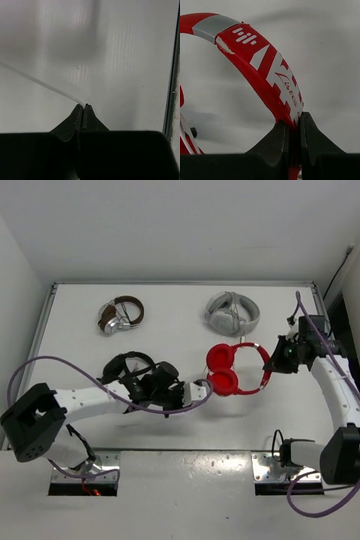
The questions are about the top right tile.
Has the red headband located at (265, 72) got more than 20 cm of space between it and the camera?
=> No
I'd like the distance from the camera to pixel (313, 64). Use centimeters.
=> 28.2
How far from the camera would you say pixel (193, 20) is (centimeters)?
=> 11.6
